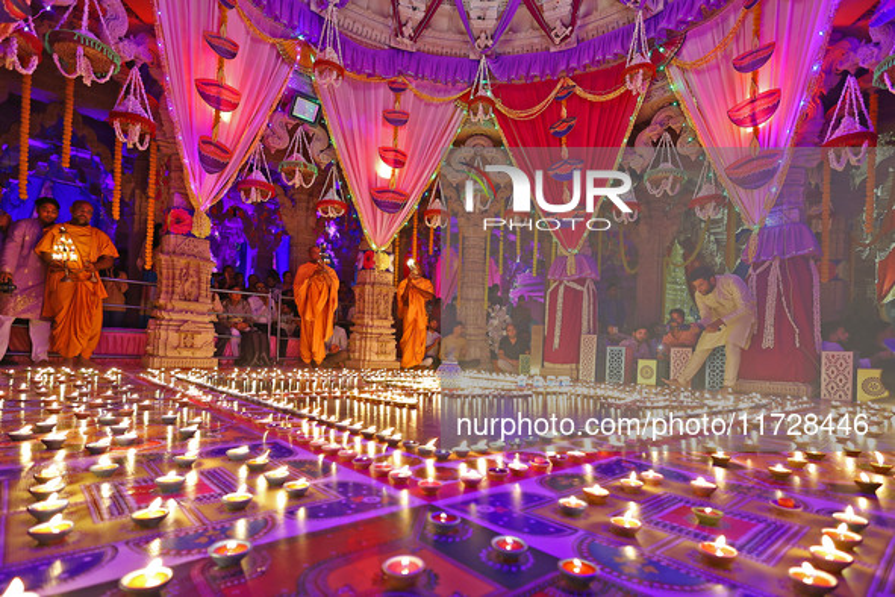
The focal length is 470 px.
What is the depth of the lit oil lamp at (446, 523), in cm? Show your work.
Edges: (428, 518), (461, 518)
True size ≈ 11.0 cm
Size in pixels = 461 − 428 = 33 px
Depth = focal length × true size ÷ size in pixels = 470 × 11.0 ÷ 33 = 156.7 cm
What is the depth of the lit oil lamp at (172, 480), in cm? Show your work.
Edges: (154, 481), (185, 481)
True size ≈ 12.3 cm
Size in pixels = 185 − 154 = 31 px
Depth = focal length × true size ÷ size in pixels = 470 × 12.3 ÷ 31 = 186.5 cm
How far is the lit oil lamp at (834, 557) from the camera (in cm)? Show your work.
Edges: (812, 545), (843, 570)
True size ≈ 11.0 cm
Size in pixels = √((843 − 812)² + (570 − 545)²) = 40 px
Depth = focal length × true size ÷ size in pixels = 470 × 11.0 ÷ 40 = 129.2 cm
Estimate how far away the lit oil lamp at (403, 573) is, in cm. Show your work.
Edges: (381, 569), (424, 569)
True size ≈ 10.7 cm
Size in pixels = 424 − 381 = 43 px
Depth = focal length × true size ÷ size in pixels = 470 × 10.7 ÷ 43 = 117.0 cm
